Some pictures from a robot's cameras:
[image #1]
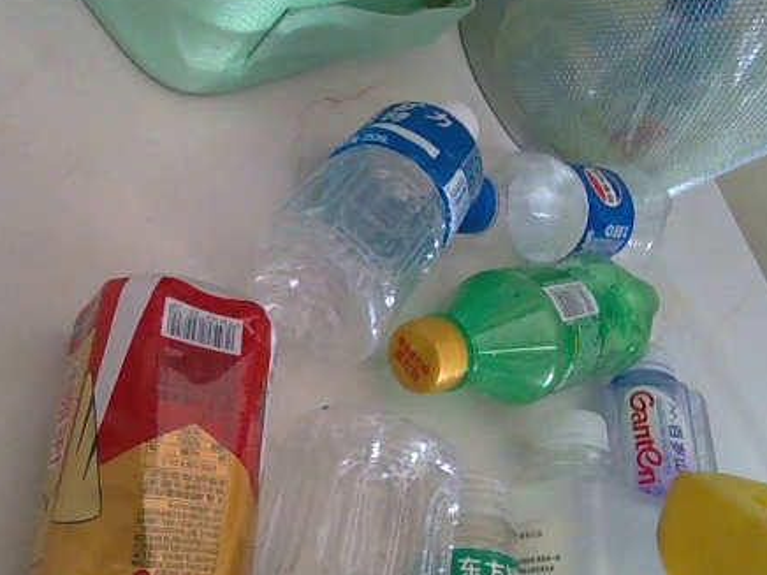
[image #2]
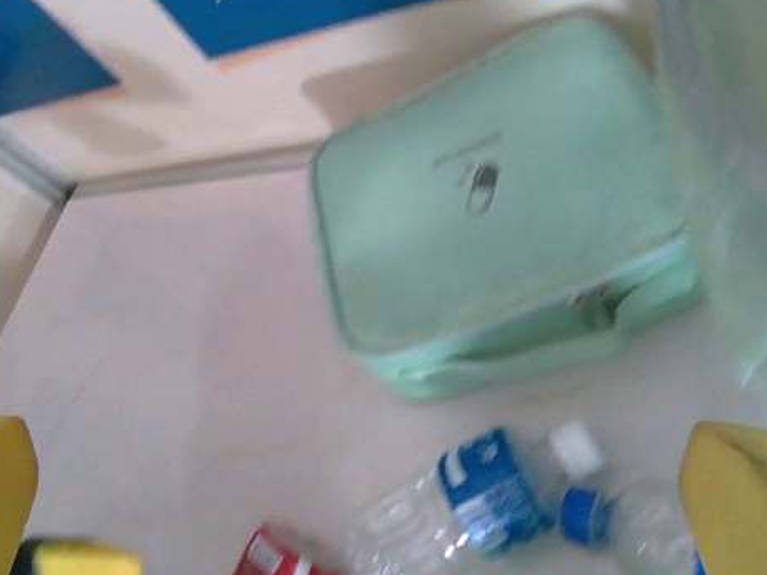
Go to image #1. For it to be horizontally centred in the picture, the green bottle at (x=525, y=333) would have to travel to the left.
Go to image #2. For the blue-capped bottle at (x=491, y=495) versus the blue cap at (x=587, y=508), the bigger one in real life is the blue-capped bottle.
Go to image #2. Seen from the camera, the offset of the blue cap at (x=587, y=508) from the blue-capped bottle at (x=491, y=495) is 52 millimeters right, 6 millimeters down and 5 millimeters back.
